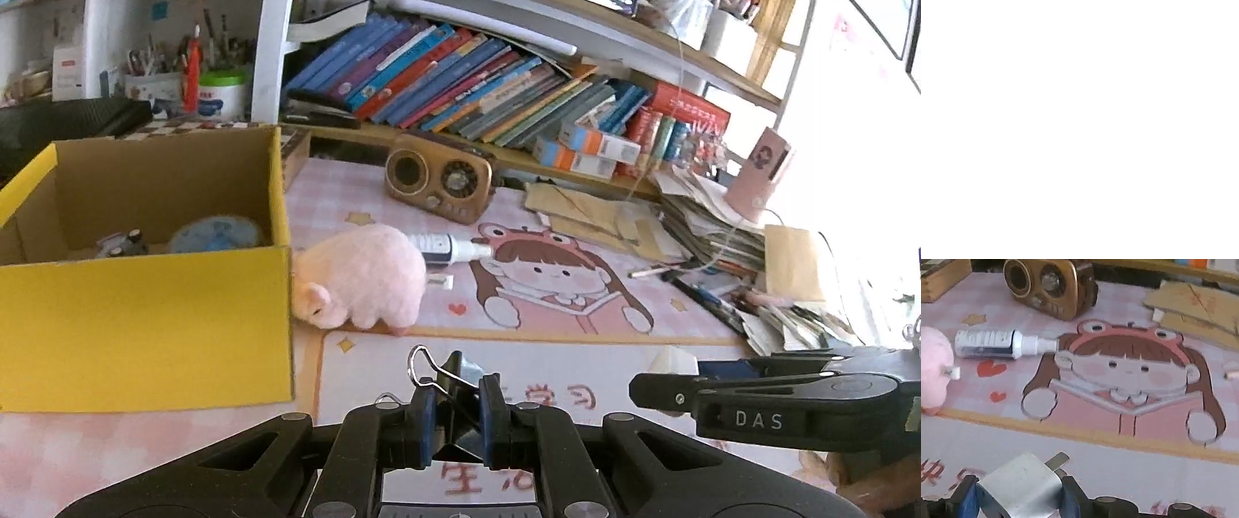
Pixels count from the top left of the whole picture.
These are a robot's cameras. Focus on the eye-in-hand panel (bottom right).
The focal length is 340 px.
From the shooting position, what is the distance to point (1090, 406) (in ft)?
1.100

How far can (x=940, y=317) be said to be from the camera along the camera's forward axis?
47.5 centimetres

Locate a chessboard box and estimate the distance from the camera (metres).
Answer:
[922,271], 0.505 metres

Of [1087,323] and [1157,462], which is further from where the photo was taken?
[1087,323]

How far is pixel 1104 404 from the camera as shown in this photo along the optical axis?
1.108ft

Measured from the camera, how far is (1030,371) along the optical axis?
375mm

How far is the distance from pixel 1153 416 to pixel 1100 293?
274 millimetres

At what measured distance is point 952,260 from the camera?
0.549m

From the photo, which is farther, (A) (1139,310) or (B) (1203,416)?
(A) (1139,310)

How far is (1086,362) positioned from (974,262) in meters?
0.392

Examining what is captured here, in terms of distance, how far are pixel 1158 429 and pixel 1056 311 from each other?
0.224 meters

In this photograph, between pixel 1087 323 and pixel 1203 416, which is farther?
pixel 1087 323

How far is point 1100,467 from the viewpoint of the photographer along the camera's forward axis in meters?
0.279

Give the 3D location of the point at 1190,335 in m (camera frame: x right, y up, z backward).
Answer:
(0.150, 0.071, -0.448)

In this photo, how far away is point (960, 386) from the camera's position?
0.351m

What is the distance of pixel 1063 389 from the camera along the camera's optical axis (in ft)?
1.156

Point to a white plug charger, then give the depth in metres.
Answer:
[1023, 494], 0.121 metres

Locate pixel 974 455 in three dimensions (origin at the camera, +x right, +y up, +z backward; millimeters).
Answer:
(-88, -57, -281)

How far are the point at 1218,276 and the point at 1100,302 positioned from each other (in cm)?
22.4
